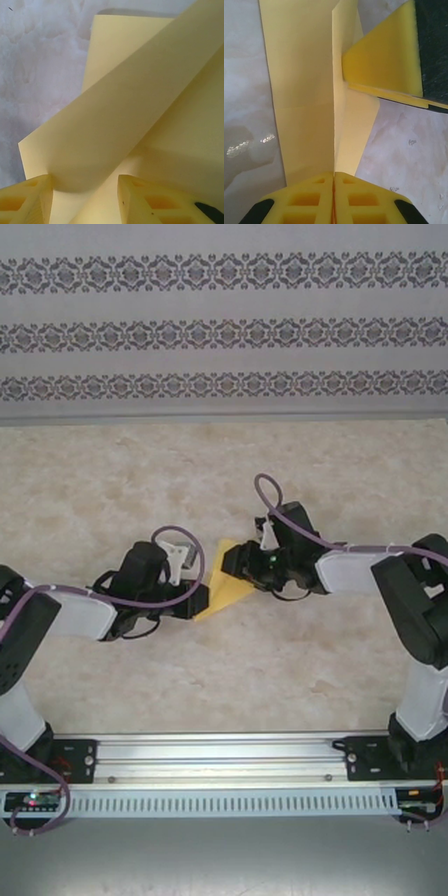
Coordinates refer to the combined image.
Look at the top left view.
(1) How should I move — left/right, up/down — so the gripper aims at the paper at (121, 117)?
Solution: right 1.8 cm and up 3.2 cm
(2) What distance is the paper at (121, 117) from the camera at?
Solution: about 9.0 cm
